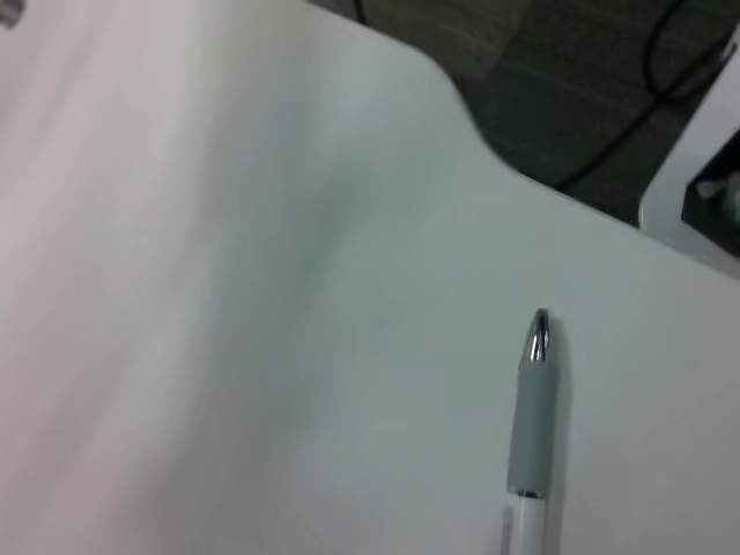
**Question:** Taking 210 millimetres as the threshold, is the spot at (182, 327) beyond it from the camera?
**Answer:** Yes

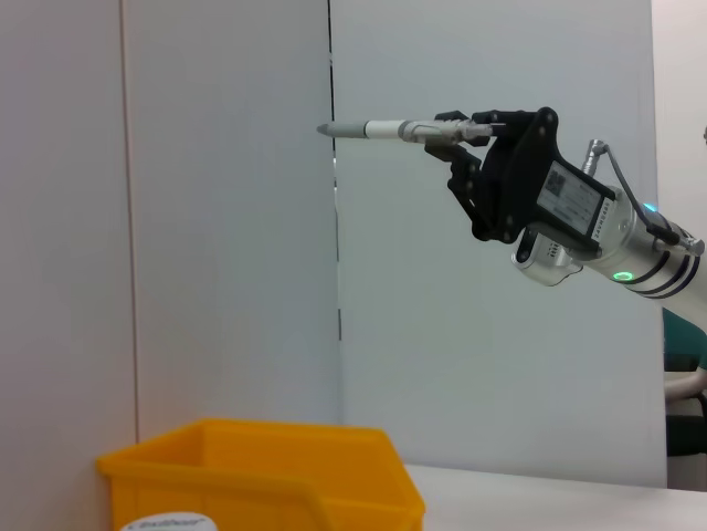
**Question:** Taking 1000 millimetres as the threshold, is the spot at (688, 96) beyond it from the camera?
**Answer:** Yes

